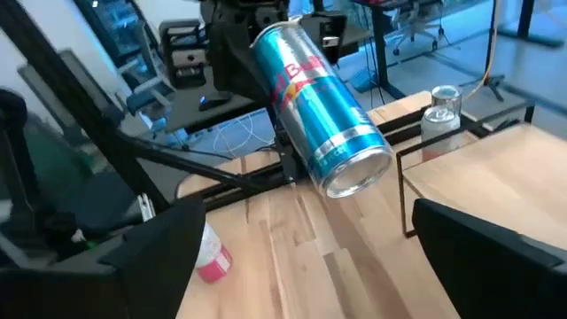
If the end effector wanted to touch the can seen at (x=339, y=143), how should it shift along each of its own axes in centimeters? 1.9 cm to the right, 0.6 cm up, 6.3 cm forward
